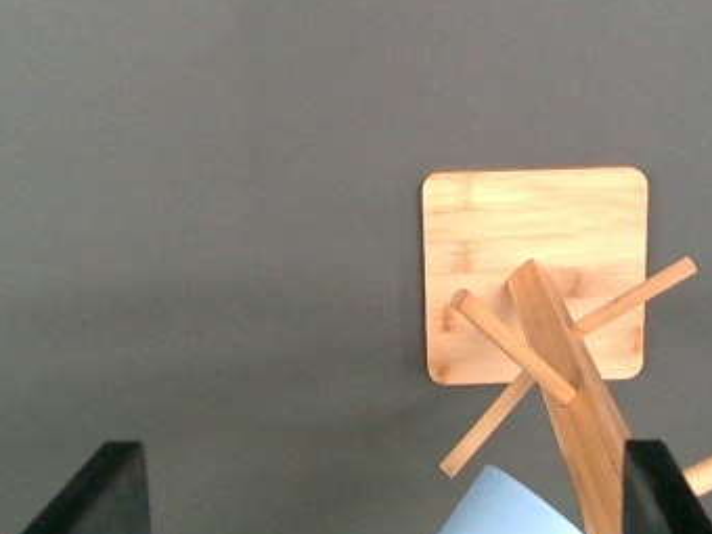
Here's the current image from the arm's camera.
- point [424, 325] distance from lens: 0.608 m.
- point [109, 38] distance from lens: 0.563 m.
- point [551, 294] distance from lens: 0.515 m.
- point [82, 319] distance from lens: 0.625 m.
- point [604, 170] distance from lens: 0.555 m.
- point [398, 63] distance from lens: 0.553 m.
